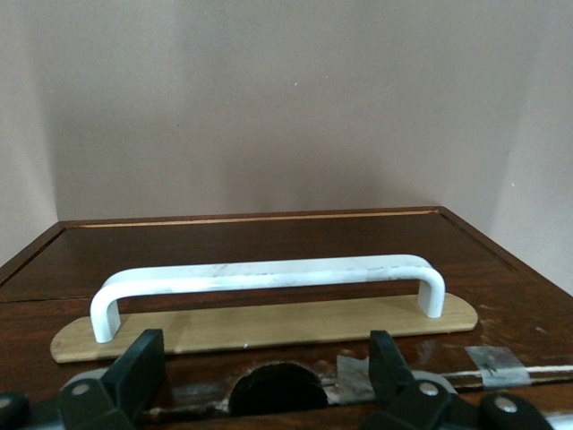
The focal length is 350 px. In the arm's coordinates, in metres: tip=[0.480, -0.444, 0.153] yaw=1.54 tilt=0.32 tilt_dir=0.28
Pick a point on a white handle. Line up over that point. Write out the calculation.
White handle: at (269, 277)
Where the gripper would land: (267, 350)
Error right in the picture ≈ 0.003 m
Error up in the picture ≈ 0.037 m
Picture right, in the arm's axes = (cos(yaw), sin(yaw)) = (cos(1.54), sin(1.54)) = (0.031, 1.000)
Picture up, in the arm's axes = (-sin(yaw), cos(yaw)) = (-1.000, 0.031)
Move = error right × picture right + error up × picture up = 0.003 × (0.031, 1.000) + 0.037 × (-1.000, 0.031) = (-0.037, 0.004) m
Goal = tip + move = (0.480, -0.444) + (-0.037, 0.004) = (0.443, -0.440) m
Distance to move = √((-0.037)² + 0.004²) = 0.037 m
Lined up already (within 0.02 m)? 0.037 ≥ 0.02, so no
